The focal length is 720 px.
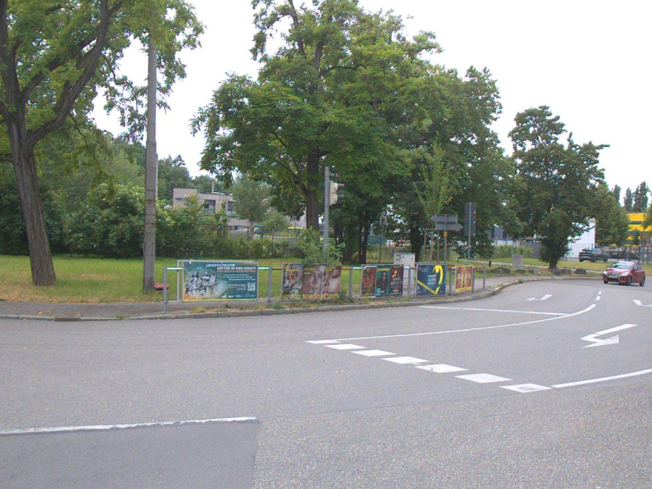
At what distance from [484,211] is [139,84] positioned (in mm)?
25517

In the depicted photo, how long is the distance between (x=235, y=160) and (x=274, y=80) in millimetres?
3621

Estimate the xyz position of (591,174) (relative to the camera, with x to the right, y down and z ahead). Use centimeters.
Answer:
(2004, -500, 5434)

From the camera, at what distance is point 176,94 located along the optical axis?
19.8m

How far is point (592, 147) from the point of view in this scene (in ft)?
173

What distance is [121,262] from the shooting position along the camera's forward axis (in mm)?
31585

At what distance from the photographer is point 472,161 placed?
47.5m

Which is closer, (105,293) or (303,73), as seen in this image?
(105,293)

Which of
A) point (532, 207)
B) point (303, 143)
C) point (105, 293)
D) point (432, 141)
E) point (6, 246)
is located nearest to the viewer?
point (105, 293)

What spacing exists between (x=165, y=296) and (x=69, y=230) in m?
21.0

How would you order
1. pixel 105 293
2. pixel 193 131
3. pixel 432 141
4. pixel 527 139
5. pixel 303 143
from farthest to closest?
pixel 527 139 → pixel 432 141 → pixel 303 143 → pixel 193 131 → pixel 105 293

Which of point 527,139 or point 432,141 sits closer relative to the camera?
point 432,141

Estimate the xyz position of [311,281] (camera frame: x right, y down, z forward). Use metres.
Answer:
(-0.36, 0.90, 18.46)

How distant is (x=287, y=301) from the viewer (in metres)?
18.8

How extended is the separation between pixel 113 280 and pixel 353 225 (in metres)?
22.4

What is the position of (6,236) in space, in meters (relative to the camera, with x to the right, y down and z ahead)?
(-16.85, -0.43, 38.03)

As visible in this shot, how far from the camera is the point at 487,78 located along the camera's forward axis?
43992mm

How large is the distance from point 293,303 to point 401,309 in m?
2.94

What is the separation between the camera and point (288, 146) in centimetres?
2380

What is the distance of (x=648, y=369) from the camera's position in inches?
371

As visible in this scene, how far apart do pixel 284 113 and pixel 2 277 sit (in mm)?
9704

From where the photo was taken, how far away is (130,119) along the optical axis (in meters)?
23.0

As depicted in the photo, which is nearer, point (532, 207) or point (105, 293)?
point (105, 293)
